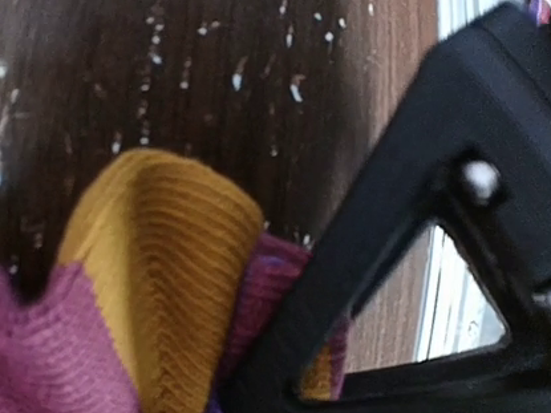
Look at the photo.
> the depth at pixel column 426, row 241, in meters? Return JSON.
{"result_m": 0.198}
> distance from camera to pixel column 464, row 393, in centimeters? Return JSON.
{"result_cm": 6.1}
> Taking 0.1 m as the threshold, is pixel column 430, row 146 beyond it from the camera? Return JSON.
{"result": false}
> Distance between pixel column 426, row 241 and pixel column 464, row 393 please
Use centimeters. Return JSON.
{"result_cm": 14.4}
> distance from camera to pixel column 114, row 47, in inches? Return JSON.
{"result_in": 2.8}
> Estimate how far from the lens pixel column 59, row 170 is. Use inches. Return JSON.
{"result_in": 2.6}
